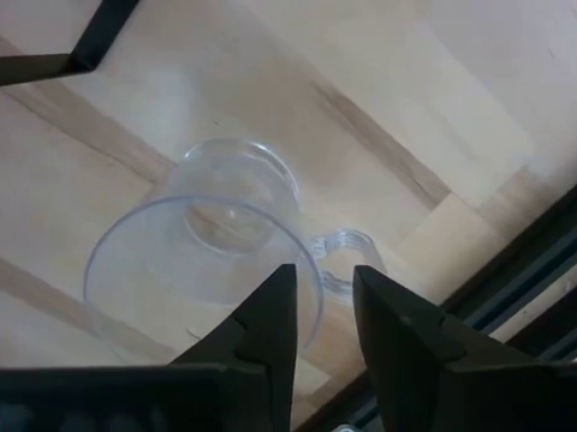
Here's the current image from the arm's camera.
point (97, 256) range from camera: 209 mm.
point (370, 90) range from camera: 179 mm.
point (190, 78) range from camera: 175 mm.
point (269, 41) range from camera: 169 mm.
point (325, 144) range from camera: 188 mm.
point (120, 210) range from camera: 200 mm.
